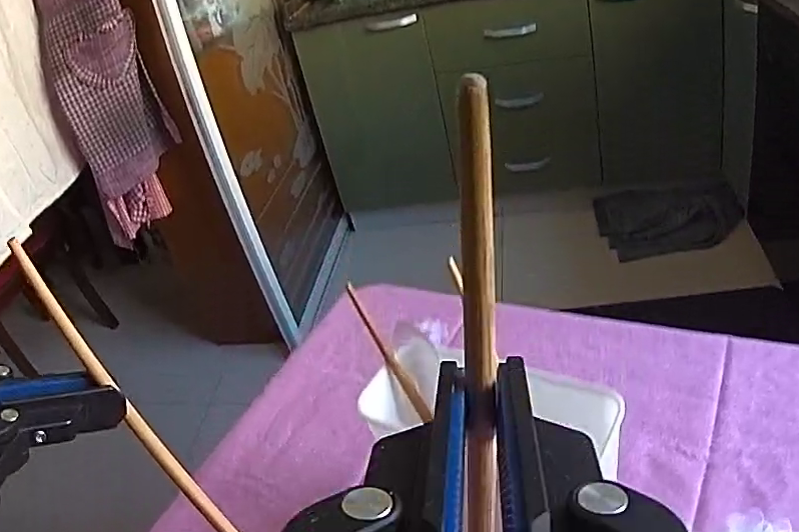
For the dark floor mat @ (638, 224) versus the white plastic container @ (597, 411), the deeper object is the dark floor mat.
